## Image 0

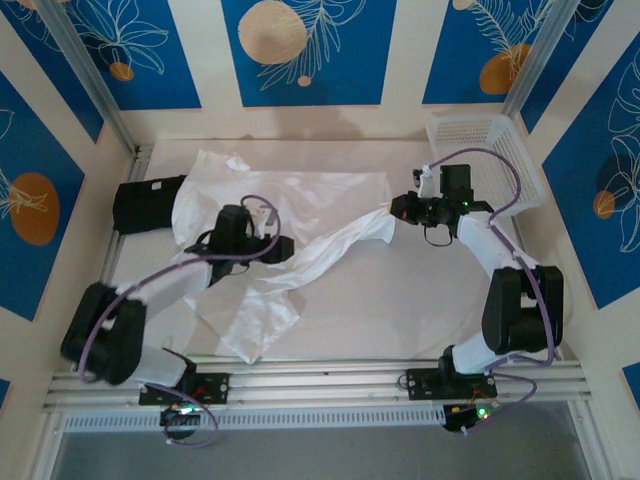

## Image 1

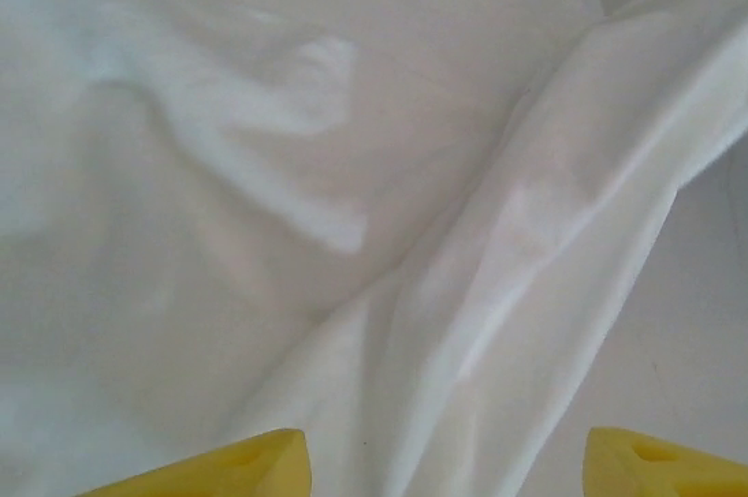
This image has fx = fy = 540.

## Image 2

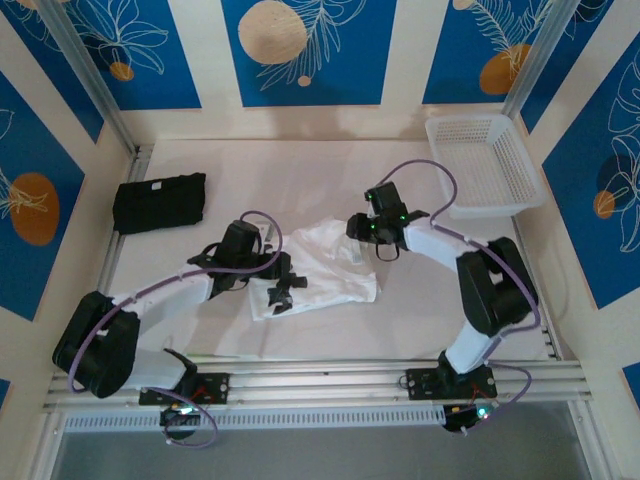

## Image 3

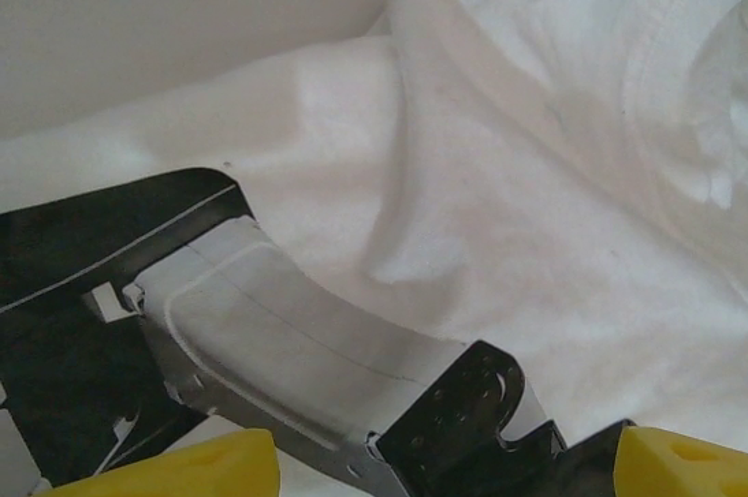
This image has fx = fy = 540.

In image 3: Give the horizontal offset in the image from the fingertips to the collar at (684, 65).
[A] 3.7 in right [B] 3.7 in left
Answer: A
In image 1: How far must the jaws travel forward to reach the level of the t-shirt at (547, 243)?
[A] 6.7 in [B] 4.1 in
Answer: B
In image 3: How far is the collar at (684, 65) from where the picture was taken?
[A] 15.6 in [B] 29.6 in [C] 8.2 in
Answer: C
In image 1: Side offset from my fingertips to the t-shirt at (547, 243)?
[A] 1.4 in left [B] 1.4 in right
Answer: B
